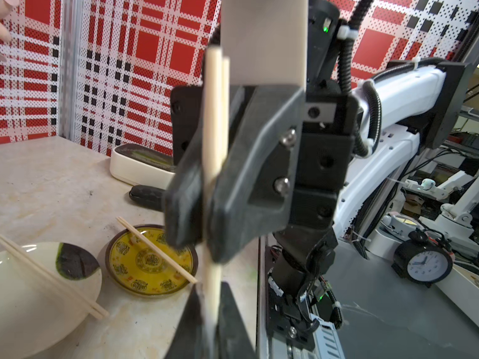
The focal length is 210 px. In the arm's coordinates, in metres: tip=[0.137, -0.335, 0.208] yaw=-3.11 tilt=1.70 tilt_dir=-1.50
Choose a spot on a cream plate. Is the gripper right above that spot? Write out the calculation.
Cream plate: pixel (0, 315)
Where the gripper would land: below the image
Error right in the image ≈ -0.180 m
Error up in the image ≈ 0.098 m
Image right, in the arm's axes = (cos(yaw), sin(yaw)) = (cos(-3.11), sin(-3.11)) = (-1.000, -0.032)
Image up, in the arm's axes = (-sin(yaw), cos(yaw)) = (0.032, -1.000)
Move = error right × image right + error up × image up = -0.180 × (-1.000, -0.032) + 0.098 × (0.032, -1.000) = (0.183, -0.092) m
Goal = tip + move = (0.137, -0.335) + (0.183, -0.092) = (0.320, -0.427) m
Distance to move = √(0.183² + (-0.092)²) = 0.205 m
Lined up (within 0.02 m)? 0.205 ≥ 0.02, so no
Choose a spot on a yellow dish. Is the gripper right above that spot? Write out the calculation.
Yellow dish: pixel (137, 268)
Where the gripper would land: below the image
Error right in the image ≈ -0.062 m
Error up in the image ≈ 0.198 m
Image right, in the arm's axes = (cos(yaw), sin(yaw)) = (cos(-3.11), sin(-3.11)) = (-1.000, -0.032)
Image up, in the arm's axes = (-sin(yaw), cos(yaw)) = (0.032, -1.000)
Move = error right × image right + error up × image up = -0.062 × (-1.000, -0.032) + 0.198 × (0.032, -1.000) = (0.068, -0.196) m
Goal = tip + move = (0.137, -0.335) + (0.068, -0.196) = (0.205, -0.531) m
Distance to move = √(0.068² + (-0.196)²) = 0.207 m
Lined up (within 0.02 m)? 0.207 ≥ 0.02, so no
